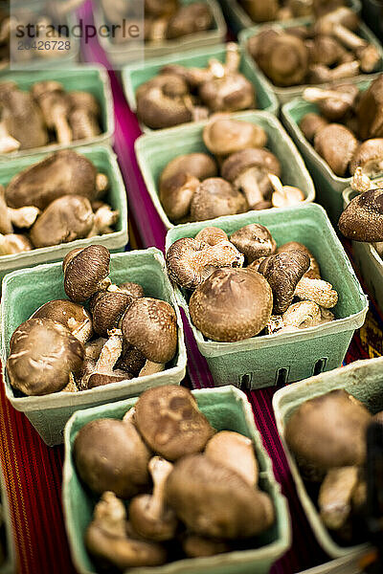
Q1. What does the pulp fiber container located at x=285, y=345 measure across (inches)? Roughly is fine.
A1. 5

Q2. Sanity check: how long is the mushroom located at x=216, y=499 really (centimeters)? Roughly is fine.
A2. 5

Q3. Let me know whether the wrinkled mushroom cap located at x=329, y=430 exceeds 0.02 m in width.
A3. Yes

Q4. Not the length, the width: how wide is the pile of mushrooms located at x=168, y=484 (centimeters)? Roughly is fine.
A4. 11

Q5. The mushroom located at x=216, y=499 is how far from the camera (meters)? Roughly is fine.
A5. 0.41

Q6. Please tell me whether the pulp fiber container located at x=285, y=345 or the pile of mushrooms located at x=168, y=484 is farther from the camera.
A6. pulp fiber container

